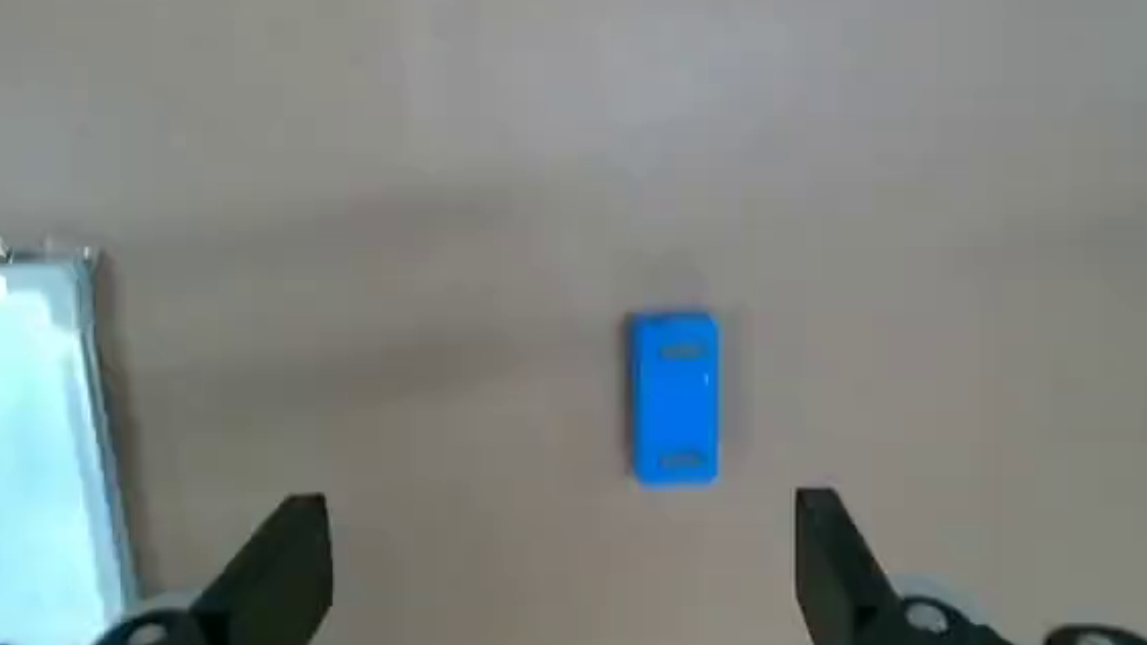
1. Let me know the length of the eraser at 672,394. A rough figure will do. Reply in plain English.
0.11 m end to end.
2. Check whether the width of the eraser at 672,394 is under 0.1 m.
Yes.
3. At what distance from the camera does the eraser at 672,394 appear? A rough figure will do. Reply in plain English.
It's about 0.50 m away.
